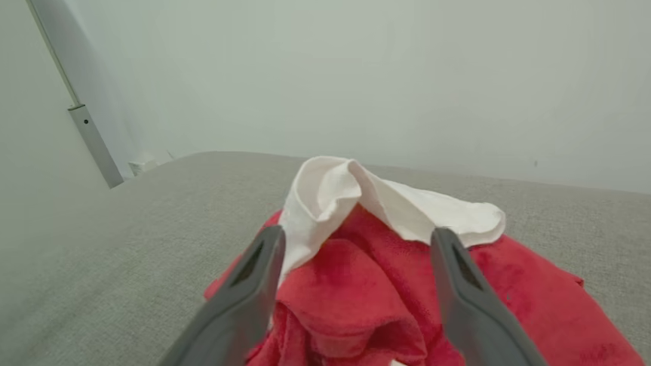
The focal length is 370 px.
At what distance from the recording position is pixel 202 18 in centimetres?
81.8

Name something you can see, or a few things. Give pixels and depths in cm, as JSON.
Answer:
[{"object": "garment", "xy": [363, 290], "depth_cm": 13.5}]

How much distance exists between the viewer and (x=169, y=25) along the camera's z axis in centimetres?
88.4

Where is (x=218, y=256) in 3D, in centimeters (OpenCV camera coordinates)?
(-8.7, 6.0, 30.9)

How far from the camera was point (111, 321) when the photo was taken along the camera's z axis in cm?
27.3

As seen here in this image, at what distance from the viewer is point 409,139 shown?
0.686 meters

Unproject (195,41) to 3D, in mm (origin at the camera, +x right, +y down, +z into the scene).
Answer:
(-293, -321, 863)

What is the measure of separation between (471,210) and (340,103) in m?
0.591

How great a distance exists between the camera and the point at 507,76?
1.769 ft

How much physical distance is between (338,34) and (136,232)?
470 mm

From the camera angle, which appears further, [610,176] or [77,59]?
[77,59]

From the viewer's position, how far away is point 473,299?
0.247 feet

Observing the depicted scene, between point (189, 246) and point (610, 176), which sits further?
point (610, 176)

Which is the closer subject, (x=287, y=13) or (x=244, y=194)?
(x=244, y=194)

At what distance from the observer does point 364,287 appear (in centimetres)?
13.6

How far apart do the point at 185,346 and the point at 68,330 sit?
0.274 m

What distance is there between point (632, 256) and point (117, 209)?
0.501 m

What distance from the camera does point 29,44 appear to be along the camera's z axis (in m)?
0.965
